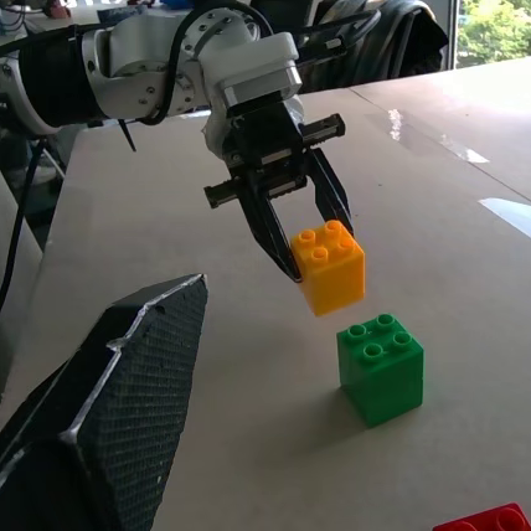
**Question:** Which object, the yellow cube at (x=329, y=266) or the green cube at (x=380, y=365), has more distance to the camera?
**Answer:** yellow cube

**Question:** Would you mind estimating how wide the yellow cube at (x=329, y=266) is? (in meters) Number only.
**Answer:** 0.035

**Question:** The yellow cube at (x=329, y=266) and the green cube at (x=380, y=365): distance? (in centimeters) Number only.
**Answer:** 6.6

